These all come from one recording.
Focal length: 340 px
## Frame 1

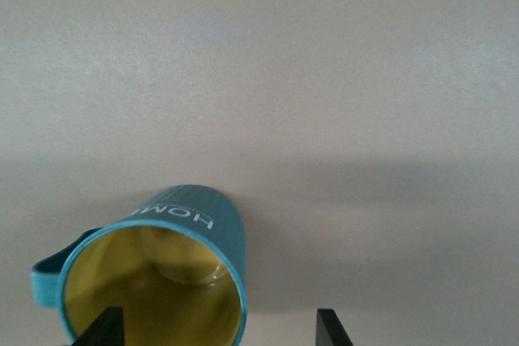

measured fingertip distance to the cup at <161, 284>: 90 millimeters
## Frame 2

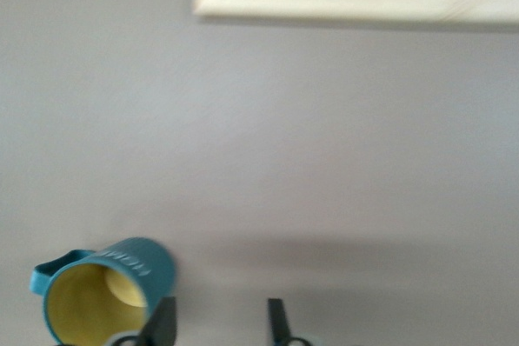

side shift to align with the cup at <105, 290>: left 126 millimeters
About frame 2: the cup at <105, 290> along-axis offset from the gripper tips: 163 millimeters
